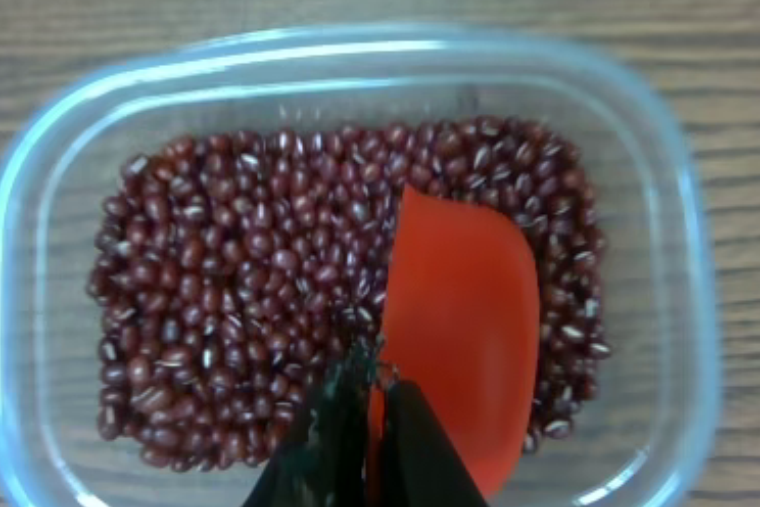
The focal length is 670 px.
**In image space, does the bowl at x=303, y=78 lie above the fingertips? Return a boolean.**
True.

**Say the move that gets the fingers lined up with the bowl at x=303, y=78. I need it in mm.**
19 mm left, then 26 mm up.

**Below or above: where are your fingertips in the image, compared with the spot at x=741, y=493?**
Above.

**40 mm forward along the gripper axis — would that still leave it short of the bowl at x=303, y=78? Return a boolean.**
True

